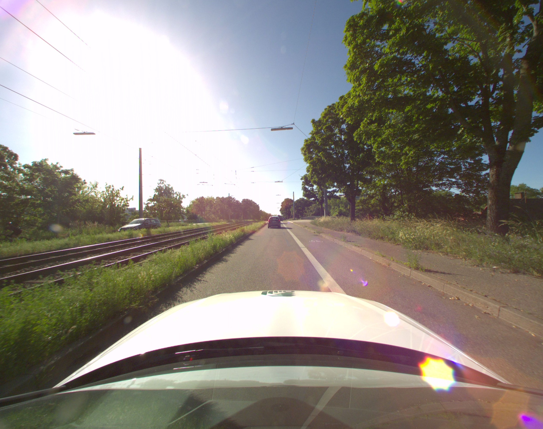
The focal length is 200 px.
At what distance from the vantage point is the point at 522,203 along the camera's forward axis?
2353 cm

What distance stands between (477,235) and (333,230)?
38.7 ft

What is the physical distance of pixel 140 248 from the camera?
9.07 metres

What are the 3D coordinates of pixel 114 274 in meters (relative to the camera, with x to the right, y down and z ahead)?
(-3.22, 1.21, 4.06)

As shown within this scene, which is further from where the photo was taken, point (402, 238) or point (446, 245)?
point (402, 238)

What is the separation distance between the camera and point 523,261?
4366 millimetres

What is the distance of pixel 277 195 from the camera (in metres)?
65.6

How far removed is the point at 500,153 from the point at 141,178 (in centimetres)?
3299

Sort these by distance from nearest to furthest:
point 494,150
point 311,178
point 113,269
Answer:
point 113,269
point 494,150
point 311,178

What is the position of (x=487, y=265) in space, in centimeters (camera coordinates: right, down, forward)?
(522, 126, 499)

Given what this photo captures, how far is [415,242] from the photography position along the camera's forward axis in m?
7.89

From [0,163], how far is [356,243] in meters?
25.1

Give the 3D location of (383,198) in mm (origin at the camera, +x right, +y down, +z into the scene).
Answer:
(12507, -1734, 23428)

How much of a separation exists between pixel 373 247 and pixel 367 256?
0.97 m

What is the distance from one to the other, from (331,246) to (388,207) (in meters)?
17.3

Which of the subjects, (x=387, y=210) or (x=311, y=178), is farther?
(x=387, y=210)

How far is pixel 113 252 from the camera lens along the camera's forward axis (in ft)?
28.1

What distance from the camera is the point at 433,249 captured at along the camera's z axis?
6.91 m

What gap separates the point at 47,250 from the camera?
29.2 ft

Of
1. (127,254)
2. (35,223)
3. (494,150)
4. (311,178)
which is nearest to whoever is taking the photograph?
(494,150)

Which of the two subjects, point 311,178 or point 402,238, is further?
point 311,178

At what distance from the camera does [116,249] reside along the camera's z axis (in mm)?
9585

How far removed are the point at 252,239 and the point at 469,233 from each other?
398 inches
